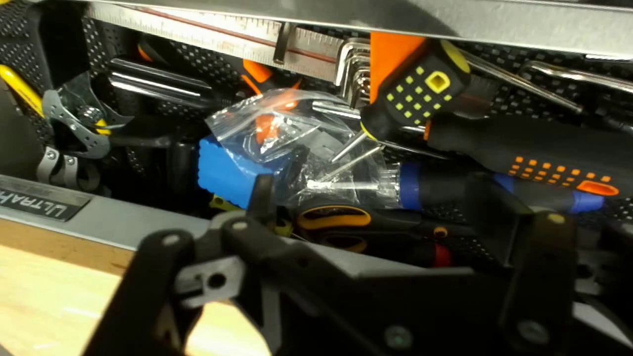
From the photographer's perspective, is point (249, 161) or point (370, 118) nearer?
point (370, 118)

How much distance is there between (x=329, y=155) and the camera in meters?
0.254

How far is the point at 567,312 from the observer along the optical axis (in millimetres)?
76

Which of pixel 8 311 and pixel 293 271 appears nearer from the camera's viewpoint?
pixel 293 271

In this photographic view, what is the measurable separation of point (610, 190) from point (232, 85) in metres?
0.225

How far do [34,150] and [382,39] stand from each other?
34.8 cm

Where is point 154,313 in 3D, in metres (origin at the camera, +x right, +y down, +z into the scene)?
(-0.038, 0.032, 0.083)

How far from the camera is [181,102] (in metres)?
0.243

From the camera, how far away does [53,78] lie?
242mm

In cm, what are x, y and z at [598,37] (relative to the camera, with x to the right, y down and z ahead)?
(10.4, -5.1, 13.5)

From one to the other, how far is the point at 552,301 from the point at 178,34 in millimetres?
231

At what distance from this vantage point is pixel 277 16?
0.539ft

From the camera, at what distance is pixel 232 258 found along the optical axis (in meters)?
0.108

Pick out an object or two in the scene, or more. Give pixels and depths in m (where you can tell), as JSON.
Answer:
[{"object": "blue block", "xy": [227, 173], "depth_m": 0.271}, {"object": "black-and-blue handled screwdriver", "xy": [437, 188], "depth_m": 0.237}, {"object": "clear plastic bag", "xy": [341, 168]}]

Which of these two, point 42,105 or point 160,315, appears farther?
point 42,105

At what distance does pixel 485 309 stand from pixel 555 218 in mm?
51

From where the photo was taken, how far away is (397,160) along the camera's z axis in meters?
0.254

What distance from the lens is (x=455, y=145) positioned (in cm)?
20.4
